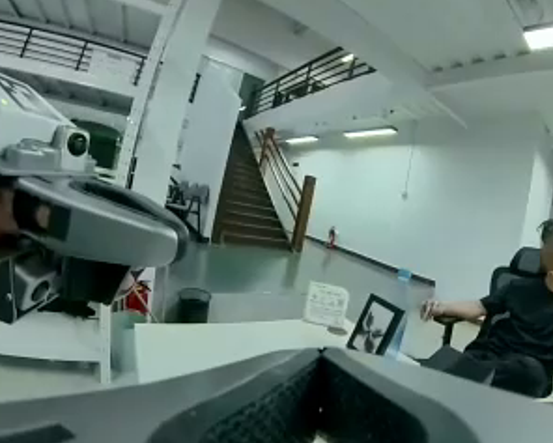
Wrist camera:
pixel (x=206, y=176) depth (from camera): 4.09 meters
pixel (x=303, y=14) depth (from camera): 2.00 meters
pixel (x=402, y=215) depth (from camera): 4.12 meters
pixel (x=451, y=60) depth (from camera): 2.28 meters
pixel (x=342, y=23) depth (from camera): 2.10 meters
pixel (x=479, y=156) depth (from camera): 3.11 meters
